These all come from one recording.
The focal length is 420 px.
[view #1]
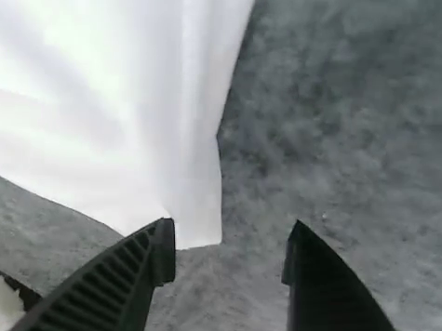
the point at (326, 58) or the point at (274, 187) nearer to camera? The point at (326, 58).
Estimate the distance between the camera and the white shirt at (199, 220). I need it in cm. Approximately 15.3 centimetres.
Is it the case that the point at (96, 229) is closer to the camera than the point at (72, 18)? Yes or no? No.
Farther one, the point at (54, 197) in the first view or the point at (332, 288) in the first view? The point at (54, 197) in the first view.
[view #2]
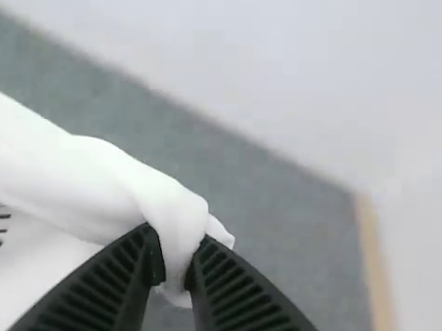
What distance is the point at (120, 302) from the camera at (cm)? Approximately 9.7 centimetres.
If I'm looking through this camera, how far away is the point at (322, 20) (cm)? Approximately 48.6 centimetres.
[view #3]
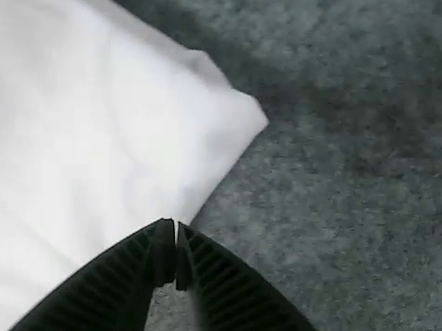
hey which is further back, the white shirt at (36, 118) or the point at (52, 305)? The white shirt at (36, 118).
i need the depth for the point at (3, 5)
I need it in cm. Approximately 16.3 centimetres.
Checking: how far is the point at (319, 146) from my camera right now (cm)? Approximately 19.3 centimetres.
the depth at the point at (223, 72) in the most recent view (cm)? Approximately 17.9 centimetres.
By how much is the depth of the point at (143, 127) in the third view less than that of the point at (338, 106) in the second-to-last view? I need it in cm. 39.3 centimetres.
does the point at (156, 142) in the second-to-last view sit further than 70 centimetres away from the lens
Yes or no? No.
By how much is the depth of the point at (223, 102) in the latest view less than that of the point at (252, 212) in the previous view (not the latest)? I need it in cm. 35.4 centimetres.
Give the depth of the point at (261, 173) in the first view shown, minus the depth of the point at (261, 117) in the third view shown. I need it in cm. -4.6 centimetres.
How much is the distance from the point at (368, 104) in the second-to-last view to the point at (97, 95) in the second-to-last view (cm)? Approximately 34.6 centimetres.
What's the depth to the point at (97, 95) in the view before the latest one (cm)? Approximately 49.0 centimetres.
